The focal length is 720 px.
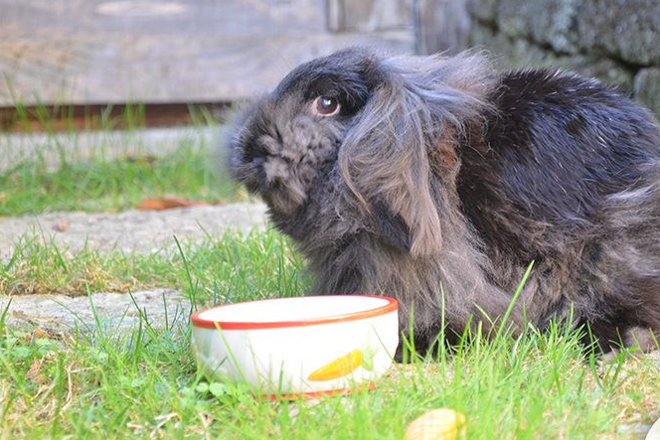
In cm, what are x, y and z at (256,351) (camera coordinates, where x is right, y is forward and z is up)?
(-15, 151, -27)

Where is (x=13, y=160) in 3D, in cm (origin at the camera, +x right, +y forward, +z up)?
(-187, 433, 35)

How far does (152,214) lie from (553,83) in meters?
2.29

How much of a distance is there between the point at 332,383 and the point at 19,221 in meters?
2.56

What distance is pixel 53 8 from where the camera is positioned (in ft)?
15.0

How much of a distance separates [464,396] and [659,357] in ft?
1.86

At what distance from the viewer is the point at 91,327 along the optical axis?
2.12 metres

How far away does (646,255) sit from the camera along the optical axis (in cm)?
180

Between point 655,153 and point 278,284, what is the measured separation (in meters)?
1.19

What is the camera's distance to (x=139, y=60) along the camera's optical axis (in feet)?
15.4

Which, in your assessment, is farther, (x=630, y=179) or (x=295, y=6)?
(x=295, y=6)

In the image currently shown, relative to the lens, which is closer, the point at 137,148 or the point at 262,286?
the point at 262,286

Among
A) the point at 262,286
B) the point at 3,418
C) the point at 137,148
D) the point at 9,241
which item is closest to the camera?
the point at 3,418

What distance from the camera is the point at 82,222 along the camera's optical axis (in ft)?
11.5

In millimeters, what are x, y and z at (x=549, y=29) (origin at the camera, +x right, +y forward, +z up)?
(1247, 4051, 1085)

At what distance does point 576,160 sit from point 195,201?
251 cm

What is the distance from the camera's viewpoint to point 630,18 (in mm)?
3387

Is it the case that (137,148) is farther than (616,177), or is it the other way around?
(137,148)

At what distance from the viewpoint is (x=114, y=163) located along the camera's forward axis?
4337 mm

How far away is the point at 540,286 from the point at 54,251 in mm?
1807

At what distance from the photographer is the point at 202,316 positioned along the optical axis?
1657mm

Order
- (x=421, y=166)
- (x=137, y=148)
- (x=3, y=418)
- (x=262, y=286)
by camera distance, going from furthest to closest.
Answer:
(x=137, y=148)
(x=262, y=286)
(x=421, y=166)
(x=3, y=418)

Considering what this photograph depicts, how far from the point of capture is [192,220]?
348cm
